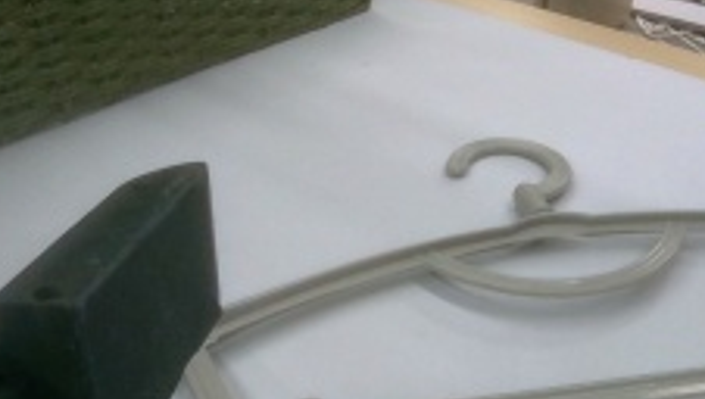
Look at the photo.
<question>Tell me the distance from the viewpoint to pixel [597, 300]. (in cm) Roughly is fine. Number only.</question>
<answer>28</answer>
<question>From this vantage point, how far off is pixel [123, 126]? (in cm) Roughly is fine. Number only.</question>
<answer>41</answer>
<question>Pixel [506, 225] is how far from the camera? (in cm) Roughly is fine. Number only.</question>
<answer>30</answer>
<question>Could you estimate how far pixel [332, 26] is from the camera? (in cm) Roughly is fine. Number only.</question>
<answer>53</answer>
